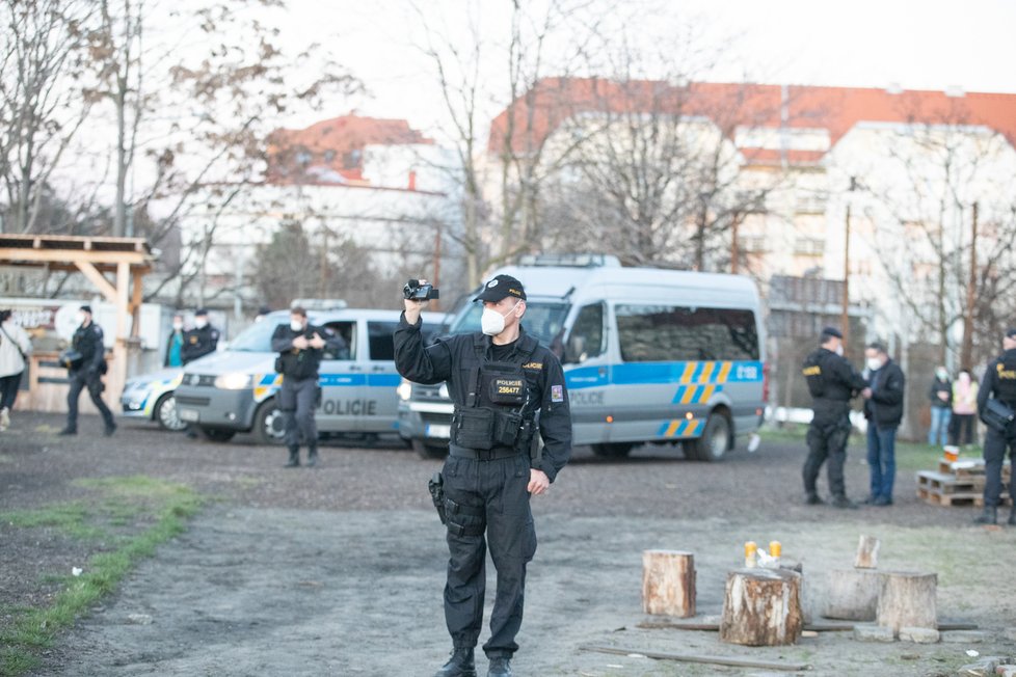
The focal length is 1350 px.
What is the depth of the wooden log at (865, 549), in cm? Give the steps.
Endpoints: (866, 535), (866, 569)
Physical span ≈ 23.2 cm
Span in pixels = 569 − 535 = 34 px
Depth = focal length × physical span ÷ span in pixels = 1350 × 23.2 ÷ 34 = 921.2 cm
